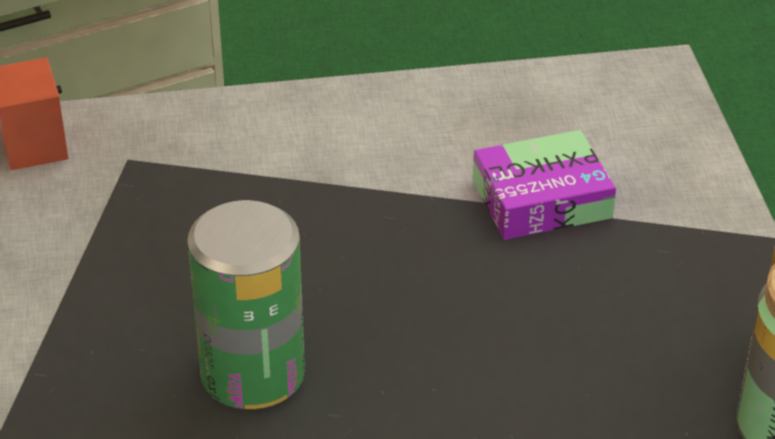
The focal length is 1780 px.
- Estimate the distance from the camera to the point at (766,412).
A) 106cm B) 209cm
- A
- Estimate the distance from the camera to the point at (248,257).
A) 104cm B) 73cm
- A
- Estimate the distance from the camera to the box at (543,184).
A) 209cm B) 124cm
- B
- Estimate the distance from the camera to the block at (31,114).
A) 29cm B) 60cm C) 127cm
- C
- Estimate the distance from the camera to the can at (248,304).
A) 215cm B) 439cm C) 51cm D) 105cm
- D
- Estimate the distance from the camera to the point at (87,350).
A) 50cm B) 175cm C) 76cm D) 115cm
- D
- I need to know: is the point at (65,87) nearer the camera than the point at (134,344) is?
A) No B) Yes
- A
